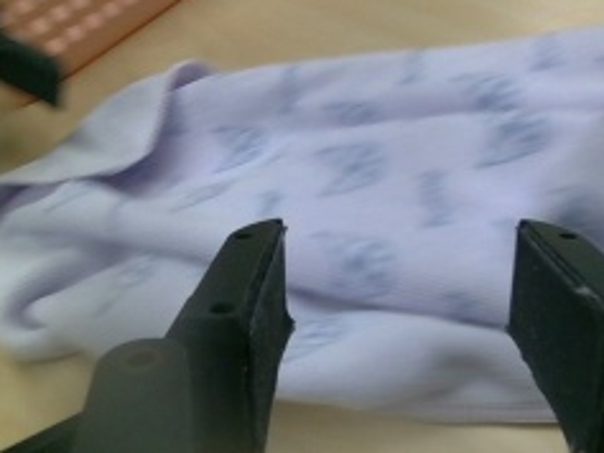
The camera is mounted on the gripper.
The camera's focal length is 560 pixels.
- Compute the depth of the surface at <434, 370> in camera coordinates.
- roughly 16.0 centimeters
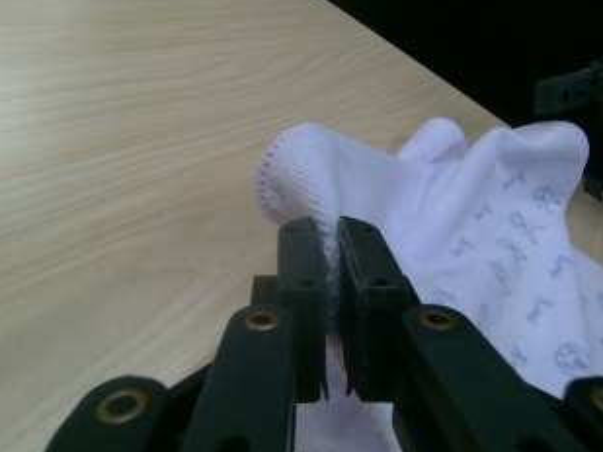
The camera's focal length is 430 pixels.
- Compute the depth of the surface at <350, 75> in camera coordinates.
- roughly 40.7 centimeters
